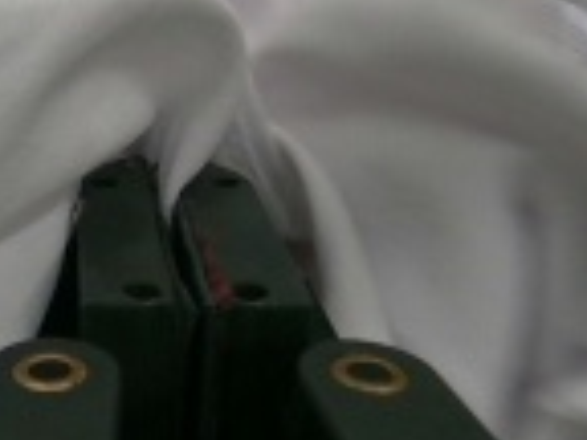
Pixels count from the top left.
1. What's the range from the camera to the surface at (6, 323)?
Around 0.091 m.
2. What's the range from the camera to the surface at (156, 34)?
Around 0.100 m.
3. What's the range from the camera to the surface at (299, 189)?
Around 0.117 m.
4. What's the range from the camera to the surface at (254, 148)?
Around 0.116 m.
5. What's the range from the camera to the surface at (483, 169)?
Around 0.122 m.
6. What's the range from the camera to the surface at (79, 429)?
Around 0.062 m.
